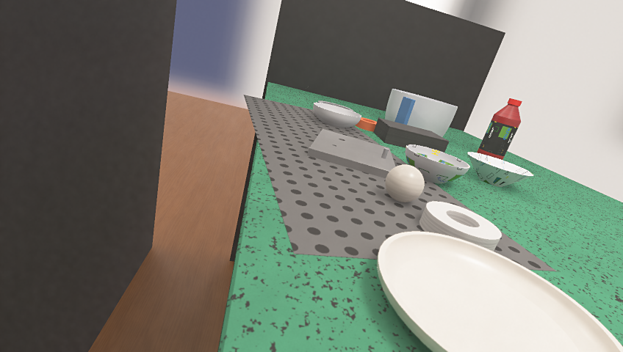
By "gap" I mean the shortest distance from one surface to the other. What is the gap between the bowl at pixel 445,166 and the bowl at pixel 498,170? 63 mm.
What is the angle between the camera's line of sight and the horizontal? 20 degrees.
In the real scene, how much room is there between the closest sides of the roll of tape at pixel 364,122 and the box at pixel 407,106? 69 mm.
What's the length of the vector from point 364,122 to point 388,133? 110 mm.
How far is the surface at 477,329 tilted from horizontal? 0 degrees.
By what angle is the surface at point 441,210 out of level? 0 degrees.
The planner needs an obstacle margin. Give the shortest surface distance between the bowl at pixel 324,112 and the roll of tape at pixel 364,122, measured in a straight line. 28 mm.
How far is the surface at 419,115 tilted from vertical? 4 degrees.
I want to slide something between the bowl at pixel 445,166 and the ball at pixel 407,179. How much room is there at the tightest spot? 87 mm.
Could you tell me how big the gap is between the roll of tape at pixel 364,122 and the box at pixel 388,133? 8 mm.
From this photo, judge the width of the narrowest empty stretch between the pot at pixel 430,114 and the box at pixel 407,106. 36 mm.
